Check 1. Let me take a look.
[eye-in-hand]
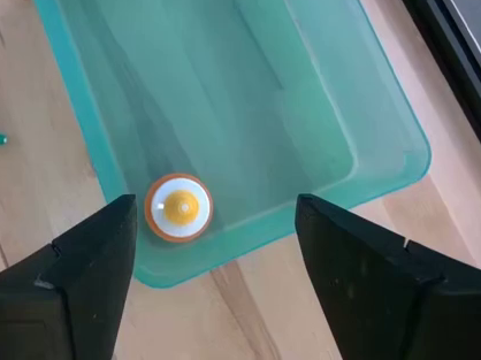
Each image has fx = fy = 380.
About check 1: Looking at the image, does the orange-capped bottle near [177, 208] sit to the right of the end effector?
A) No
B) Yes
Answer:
A
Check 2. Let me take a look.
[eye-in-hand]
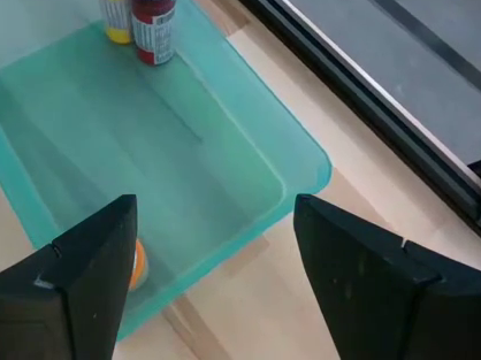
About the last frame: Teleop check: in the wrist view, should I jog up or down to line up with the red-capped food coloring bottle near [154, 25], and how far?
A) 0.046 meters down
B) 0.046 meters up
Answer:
B
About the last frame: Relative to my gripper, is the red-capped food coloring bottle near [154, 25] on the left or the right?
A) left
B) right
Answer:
A
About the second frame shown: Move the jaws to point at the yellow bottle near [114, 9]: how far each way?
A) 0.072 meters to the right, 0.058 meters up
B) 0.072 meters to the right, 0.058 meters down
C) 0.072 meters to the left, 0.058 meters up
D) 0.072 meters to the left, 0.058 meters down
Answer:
C
